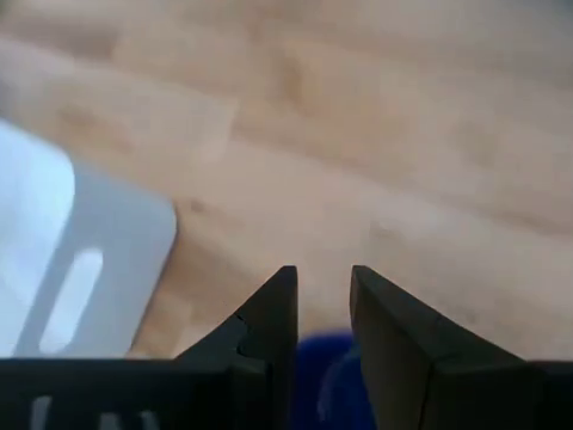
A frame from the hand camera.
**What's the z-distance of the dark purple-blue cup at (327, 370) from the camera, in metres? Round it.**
It's roughly 0.19 metres from the lens.

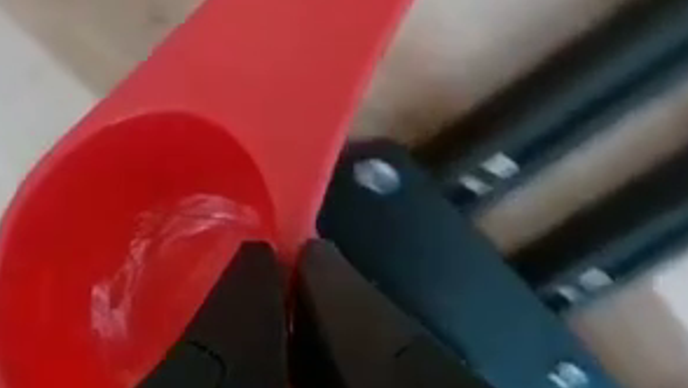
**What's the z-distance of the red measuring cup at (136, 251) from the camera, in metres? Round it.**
It's roughly 0.14 metres from the lens.

